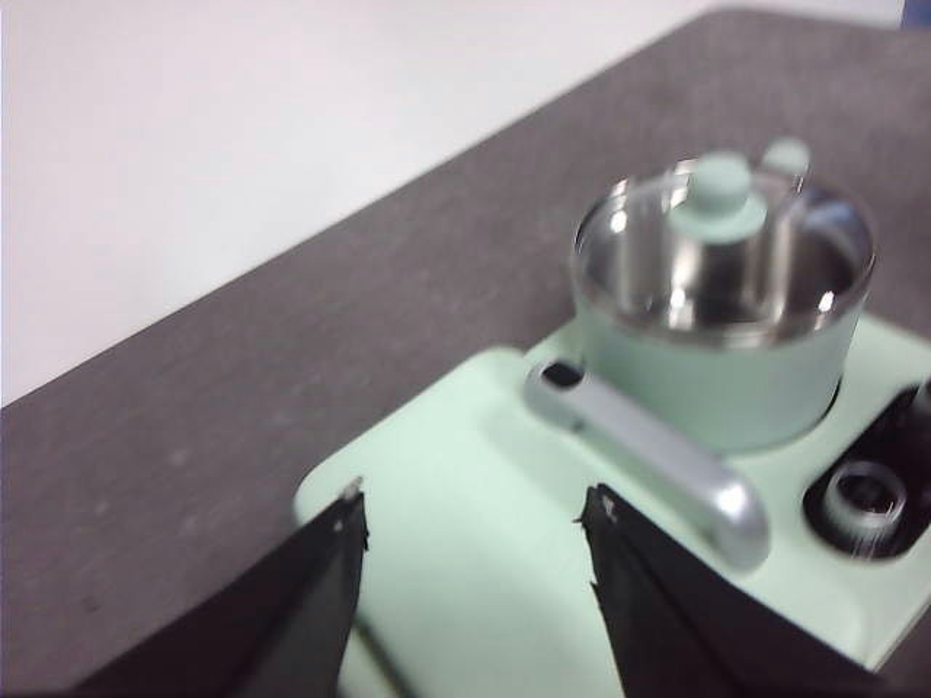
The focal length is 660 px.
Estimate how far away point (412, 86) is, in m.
0.742
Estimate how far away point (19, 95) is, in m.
0.522
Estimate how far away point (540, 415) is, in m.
0.368
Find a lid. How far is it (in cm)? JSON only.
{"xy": [677, 275], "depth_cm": 43.9}
